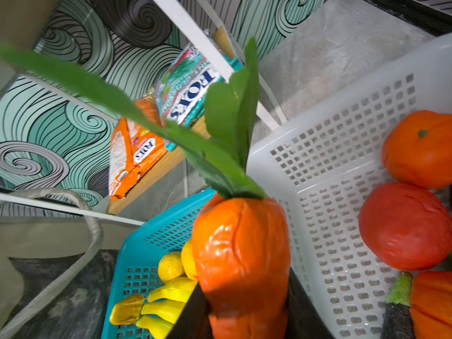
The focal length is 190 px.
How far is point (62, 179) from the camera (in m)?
0.703
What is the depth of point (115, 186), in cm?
28.6
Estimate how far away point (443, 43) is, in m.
0.168
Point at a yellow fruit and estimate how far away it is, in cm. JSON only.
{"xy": [169, 267], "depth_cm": 33.6}
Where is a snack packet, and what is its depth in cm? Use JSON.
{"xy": [137, 147], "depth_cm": 27.3}
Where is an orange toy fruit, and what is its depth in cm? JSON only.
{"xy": [429, 151], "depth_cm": 17.3}
